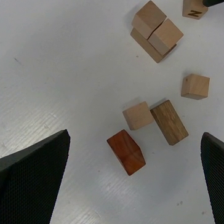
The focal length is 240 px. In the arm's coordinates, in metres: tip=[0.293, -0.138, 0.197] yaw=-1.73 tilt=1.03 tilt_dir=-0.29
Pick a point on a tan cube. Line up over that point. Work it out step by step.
Tan cube: at (138, 115)
Going straight down, the gripper lands at: (108, 138)
Gap right in the image ≈ 0.036 m
Gap up in the image ≈ 0.031 m
Image right, in the arm's axes = (cos(yaw), sin(yaw)) = (cos(-1.73), sin(-1.73)) = (-0.159, -0.987)
Image up, in the arm's axes = (-sin(yaw), cos(yaw)) = (0.987, -0.159)
Move = gap right · image right + gap up · image up = 0.036 · (-0.159, -0.987) + 0.031 · (0.987, -0.159) = (0.025, -0.040) m
New position = tip + move = (0.293, -0.138) + (0.025, -0.040) = (0.318, -0.178) m
Length of the move = √(0.025² + (-0.040)²) = 0.047 m
Already lined up (within 0.02 m)? 0.047 ≥ 0.02, so no
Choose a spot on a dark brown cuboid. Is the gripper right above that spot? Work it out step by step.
Dark brown cuboid: at (169, 122)
Going straight down, the gripper lands at: (108, 138)
Gap right in the image ≈ 0.084 m
Gap up in the image ≈ 0.025 m
Image right, in the arm's axes = (cos(yaw), sin(yaw)) = (cos(-1.73), sin(-1.73)) = (-0.159, -0.987)
Image up, in the arm's axes = (-sin(yaw), cos(yaw)) = (0.987, -0.159)
Move = gap right · image right + gap up · image up = 0.084 · (-0.159, -0.987) + 0.025 · (0.987, -0.159) = (0.011, -0.087) m
New position = tip + move = (0.293, -0.138) + (0.011, -0.087) = (0.304, -0.225) m
Length of the move = √(0.011² + (-0.087)²) = 0.088 m
Lined up (within 0.02 m)? 0.088 ≥ 0.02, so no
